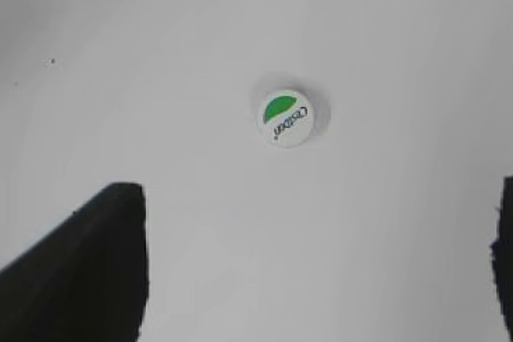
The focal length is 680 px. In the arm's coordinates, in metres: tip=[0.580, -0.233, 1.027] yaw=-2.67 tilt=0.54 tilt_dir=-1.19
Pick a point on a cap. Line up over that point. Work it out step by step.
Cap: pixel (286, 116)
Going straight down, the gripper lands at: (293, 187)
Gap right in the picture ~ -0.004 m
Gap up in the picture ~ 0.037 m
Picture right, in the arm's axes = (cos(yaw), sin(yaw)) = (cos(-2.67), sin(-2.67)) = (-0.891, -0.454)
Picture up, in the arm's axes = (-sin(yaw), cos(yaw)) = (0.454, -0.891)
Move = gap right * picture right + gap up * picture up = -0.004 * (-0.891, -0.454) + 0.037 * (0.454, -0.891) = (0.020, -0.031) m
Goal = tip + move = (0.580, -0.233) + (0.020, -0.031) = (0.600, -0.264) m
Length of the move = sqrt(0.020**2 + (-0.031)**2) = 0.037 m
Lined up to begin with (within 0.02 m)? 0.037 >= 0.02, so no
